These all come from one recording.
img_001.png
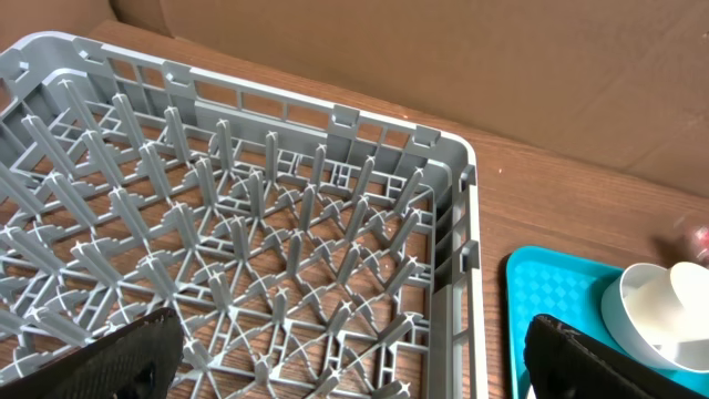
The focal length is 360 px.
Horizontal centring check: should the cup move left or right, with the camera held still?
left
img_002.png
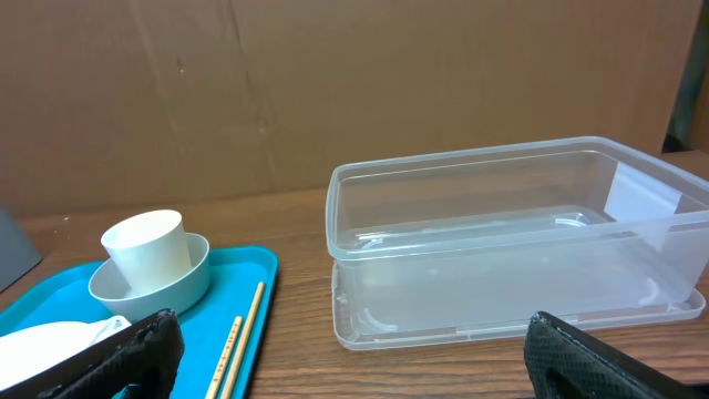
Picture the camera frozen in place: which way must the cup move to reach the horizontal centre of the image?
right
